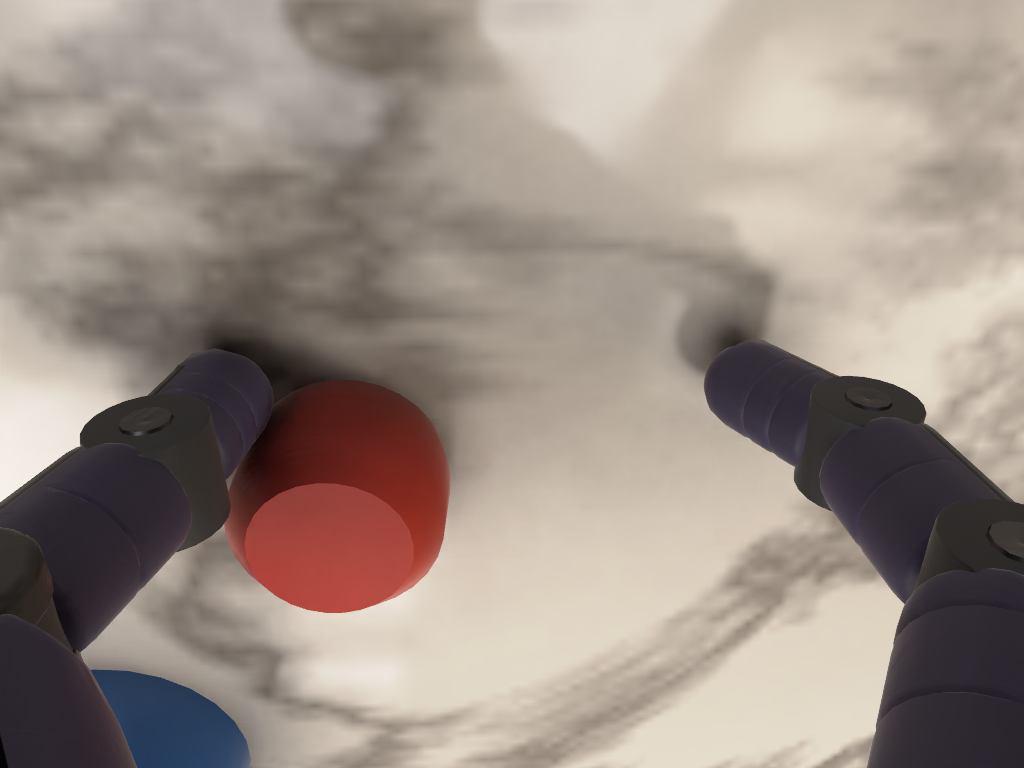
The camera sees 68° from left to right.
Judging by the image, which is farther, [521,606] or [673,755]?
[673,755]

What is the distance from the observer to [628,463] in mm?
156

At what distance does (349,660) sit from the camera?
0.581 ft

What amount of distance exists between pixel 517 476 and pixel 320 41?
0.284 ft

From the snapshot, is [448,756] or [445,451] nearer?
[445,451]

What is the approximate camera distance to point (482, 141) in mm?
124

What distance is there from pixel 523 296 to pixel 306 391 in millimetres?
43

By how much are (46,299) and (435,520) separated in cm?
7.7

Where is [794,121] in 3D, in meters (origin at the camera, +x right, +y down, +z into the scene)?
(0.046, -0.043, 0.126)

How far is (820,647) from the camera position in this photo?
184mm

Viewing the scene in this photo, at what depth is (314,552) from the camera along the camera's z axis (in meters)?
0.129

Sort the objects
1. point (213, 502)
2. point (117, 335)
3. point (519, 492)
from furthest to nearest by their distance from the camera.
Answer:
point (519, 492), point (117, 335), point (213, 502)

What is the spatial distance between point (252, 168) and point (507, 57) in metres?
0.045

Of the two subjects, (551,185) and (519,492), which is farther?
(519,492)

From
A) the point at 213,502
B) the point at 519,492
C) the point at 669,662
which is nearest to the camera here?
the point at 213,502

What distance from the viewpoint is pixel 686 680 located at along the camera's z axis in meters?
0.187

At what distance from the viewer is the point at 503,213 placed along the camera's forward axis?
0.130 meters

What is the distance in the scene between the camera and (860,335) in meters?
0.145

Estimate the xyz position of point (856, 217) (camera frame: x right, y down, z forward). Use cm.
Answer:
(6.0, -2.9, 13.4)

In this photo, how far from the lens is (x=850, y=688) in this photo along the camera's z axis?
19.2 cm

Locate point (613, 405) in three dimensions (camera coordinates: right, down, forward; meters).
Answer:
(0.020, 0.004, 0.149)

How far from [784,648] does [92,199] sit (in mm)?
174

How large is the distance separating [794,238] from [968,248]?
3.3 cm
